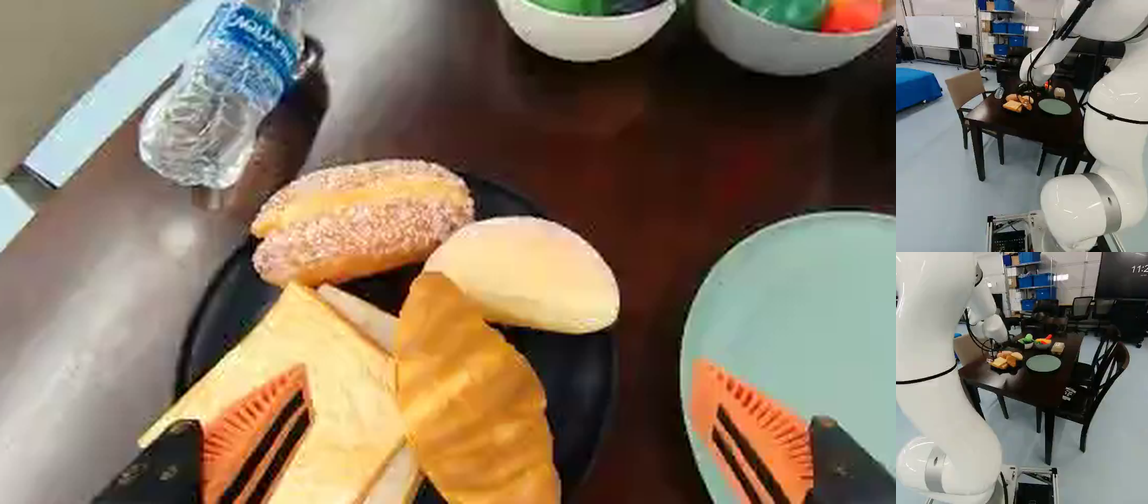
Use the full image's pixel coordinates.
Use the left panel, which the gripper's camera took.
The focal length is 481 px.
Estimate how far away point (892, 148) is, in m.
0.371
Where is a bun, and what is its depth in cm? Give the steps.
Location: (535, 272)
Edges: (429, 259), (615, 284)
Apparent size = sqrt((615 - 429)^2 + (284 - 259)^2) = 188 px
True size: about 10.8 cm
Distance = focal length * true size / apparent size = 481 * 10.8 / 188 = 27.6 cm
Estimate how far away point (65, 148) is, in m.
1.232
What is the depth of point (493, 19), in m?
0.442
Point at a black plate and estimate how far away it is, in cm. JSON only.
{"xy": [580, 374], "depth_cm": 28.5}
